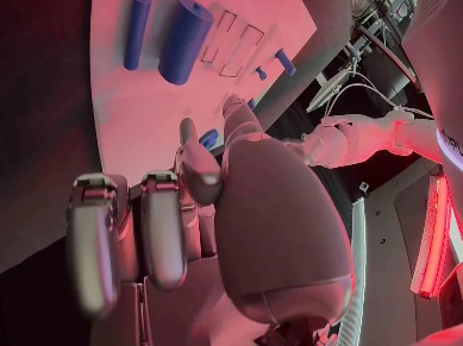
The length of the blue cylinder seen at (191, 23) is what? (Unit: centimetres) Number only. 6
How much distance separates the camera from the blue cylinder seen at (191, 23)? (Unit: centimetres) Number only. 11
